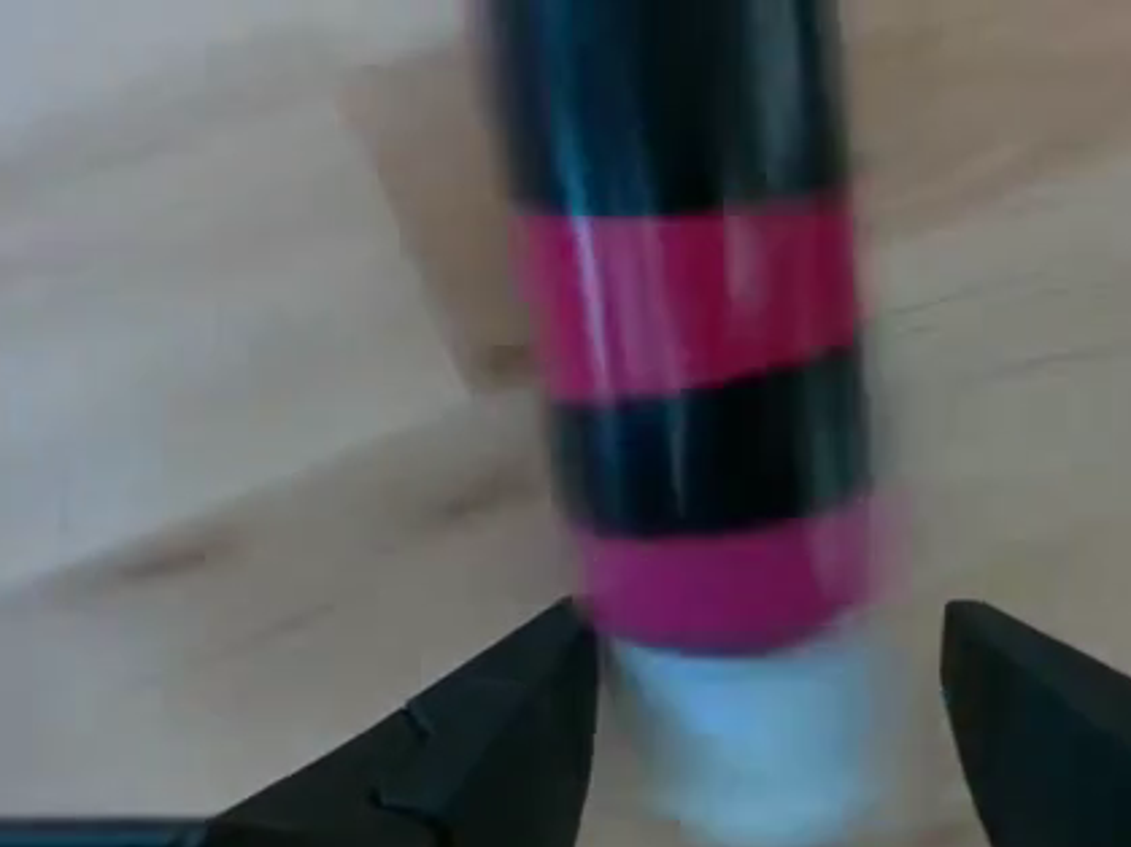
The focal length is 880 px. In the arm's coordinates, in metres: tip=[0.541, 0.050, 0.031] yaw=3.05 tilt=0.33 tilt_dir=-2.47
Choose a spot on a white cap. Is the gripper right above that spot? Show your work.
White cap: at (762, 724)
Spot straight below the gripper: (766, 644)
Error right in the picture: about -0.003 m
Error up in the picture: about -0.006 m
Picture right, in the arm's axes = (cos(yaw), sin(yaw)) = (cos(3.05), sin(3.05)) = (-0.996, 0.091)
Picture up, in the arm's axes = (-sin(yaw), cos(yaw)) = (-0.091, -0.996)
Move = error right * picture right + error up * picture up = -0.003 * (-0.996, 0.091) + (-0.006) * (-0.091, -0.996) = (0.004, 0.006) m
New position = tip + move = (0.541, 0.050) + (0.004, 0.006) = (0.545, 0.056) m
Length of the move = sqrt(0.004^2 + 0.006^2) = 0.007 m
Lined up (within 0.02 m)? 0.007 < 0.02, so yes
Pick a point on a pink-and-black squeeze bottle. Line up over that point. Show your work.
Pink-and-black squeeze bottle: at (670, 95)
Spot straight below the gripper: (766, 644)
Error right in the picture: about -0.016 m
Error up in the picture: about 0.059 m
Picture right, in the arm's axes = (cos(yaw), sin(yaw)) = (cos(3.05), sin(3.05)) = (-0.996, 0.091)
Picture up, in the arm's axes = (-sin(yaw), cos(yaw)) = (-0.091, -0.996)
Move = error right * picture right + error up * picture up = -0.016 * (-0.996, 0.091) + 0.059 * (-0.091, -0.996) = (0.011, -0.060) m
New position = tip + move = (0.541, 0.050) + (0.011, -0.060) = (0.552, -0.010) m
Length of the move = sqrt(0.011^2 + (-0.060)^2) = 0.061 m
Already lined up (within 0.02 m)? 0.061 >= 0.02, so no
